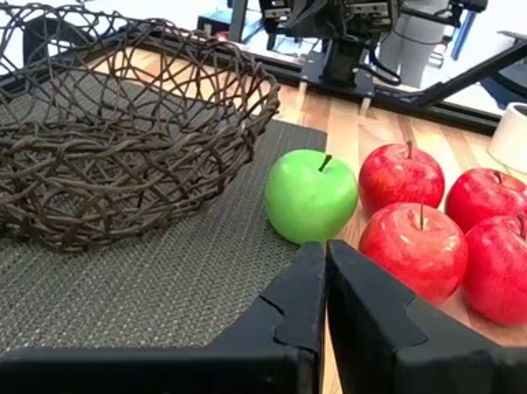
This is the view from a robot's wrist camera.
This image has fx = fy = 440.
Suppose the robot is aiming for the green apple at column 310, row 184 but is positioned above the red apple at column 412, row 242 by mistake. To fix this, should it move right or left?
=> left
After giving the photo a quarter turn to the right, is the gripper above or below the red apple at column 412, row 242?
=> above
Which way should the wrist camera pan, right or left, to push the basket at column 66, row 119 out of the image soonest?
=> right
